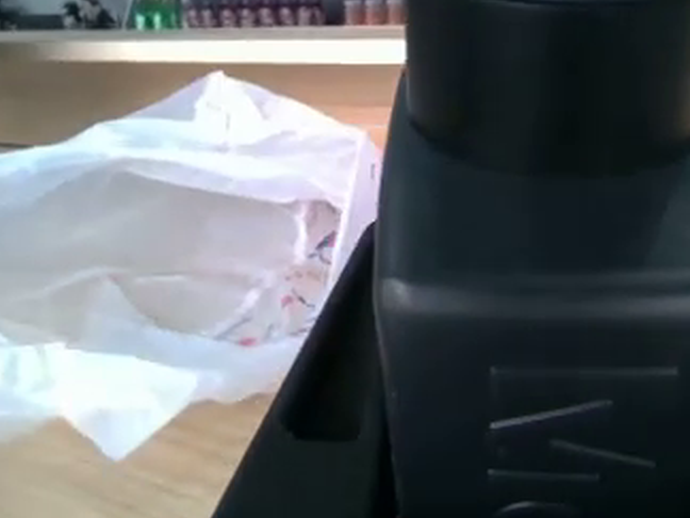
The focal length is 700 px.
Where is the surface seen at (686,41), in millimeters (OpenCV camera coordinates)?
(31, -20, 60)

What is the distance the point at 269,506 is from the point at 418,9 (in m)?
0.053

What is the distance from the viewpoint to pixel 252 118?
56.6cm

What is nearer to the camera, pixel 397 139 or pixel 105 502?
pixel 397 139

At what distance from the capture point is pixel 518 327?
0.059 m

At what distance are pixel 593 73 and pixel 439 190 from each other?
0.018m

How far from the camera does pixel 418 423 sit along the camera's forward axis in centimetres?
6.8

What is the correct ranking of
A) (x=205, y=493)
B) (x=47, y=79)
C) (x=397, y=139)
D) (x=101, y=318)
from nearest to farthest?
(x=397, y=139)
(x=205, y=493)
(x=101, y=318)
(x=47, y=79)

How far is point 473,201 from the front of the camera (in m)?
0.067

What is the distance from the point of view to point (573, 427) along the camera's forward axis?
0.214ft

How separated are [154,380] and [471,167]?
312 mm

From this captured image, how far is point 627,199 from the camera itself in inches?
2.52

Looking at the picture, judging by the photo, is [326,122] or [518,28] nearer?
[518,28]

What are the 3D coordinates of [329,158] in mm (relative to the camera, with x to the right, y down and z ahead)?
(-10, -77, 548)

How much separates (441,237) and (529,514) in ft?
0.112

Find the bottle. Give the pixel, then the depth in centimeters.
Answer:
[573, 299], 5.7 centimeters

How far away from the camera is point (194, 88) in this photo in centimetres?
57.6

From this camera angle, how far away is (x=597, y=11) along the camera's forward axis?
5.7 cm

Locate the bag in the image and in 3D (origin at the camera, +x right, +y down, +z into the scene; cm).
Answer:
(116, 299), at (-16.6, 3.0, 55.9)
